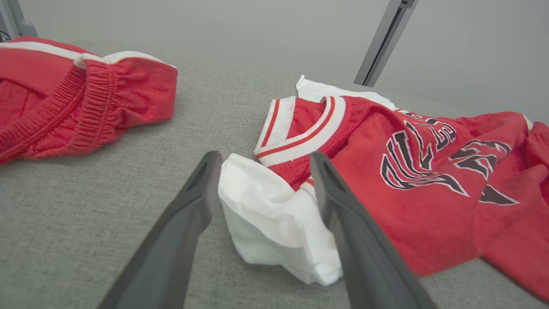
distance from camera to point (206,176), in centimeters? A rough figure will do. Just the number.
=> 9
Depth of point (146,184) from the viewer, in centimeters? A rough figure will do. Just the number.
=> 17
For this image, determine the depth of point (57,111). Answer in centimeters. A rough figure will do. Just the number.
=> 17
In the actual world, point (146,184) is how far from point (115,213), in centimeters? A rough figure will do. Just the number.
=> 3
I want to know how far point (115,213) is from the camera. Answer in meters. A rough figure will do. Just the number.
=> 0.15
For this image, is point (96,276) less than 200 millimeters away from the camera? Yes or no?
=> yes
